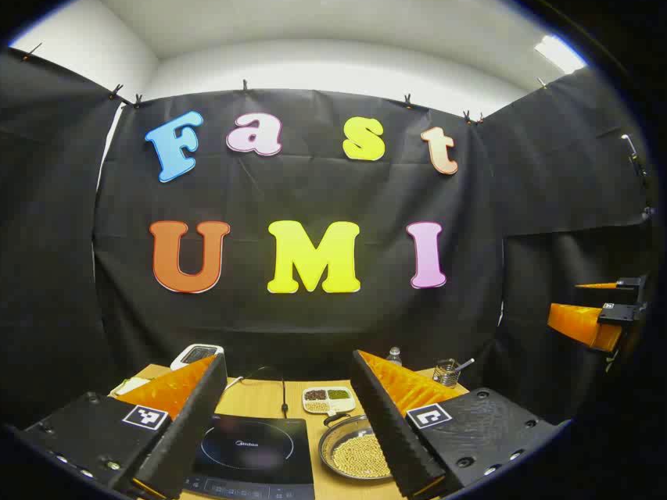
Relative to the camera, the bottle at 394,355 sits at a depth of 62.2 cm.
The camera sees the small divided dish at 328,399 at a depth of 61.6 cm.
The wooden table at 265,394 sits 62.3 cm from the camera.
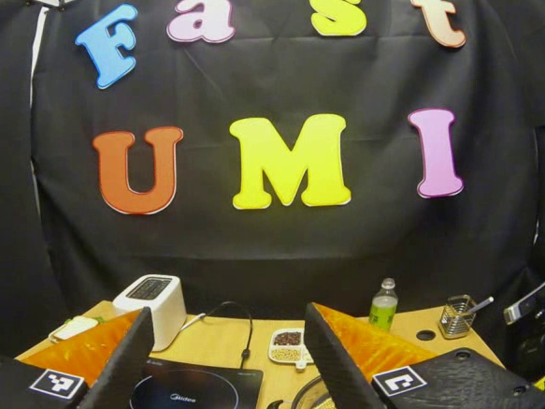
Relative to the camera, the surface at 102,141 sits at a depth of 81.0 cm.
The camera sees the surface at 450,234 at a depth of 80.4 cm.
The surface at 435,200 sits 79.3 cm from the camera.
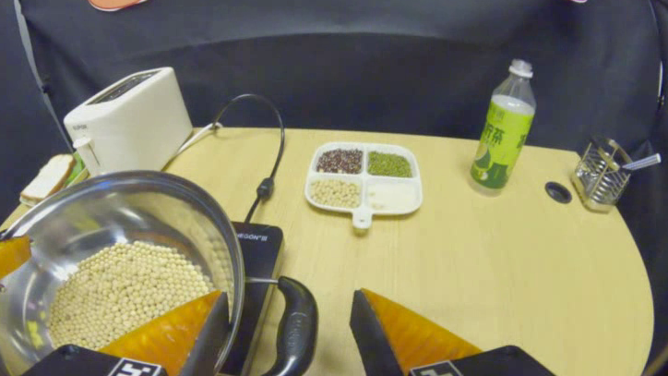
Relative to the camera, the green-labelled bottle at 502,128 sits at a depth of 33.6 cm.
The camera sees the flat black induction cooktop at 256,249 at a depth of 27.0 cm.
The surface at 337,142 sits 47.6 cm from the camera.
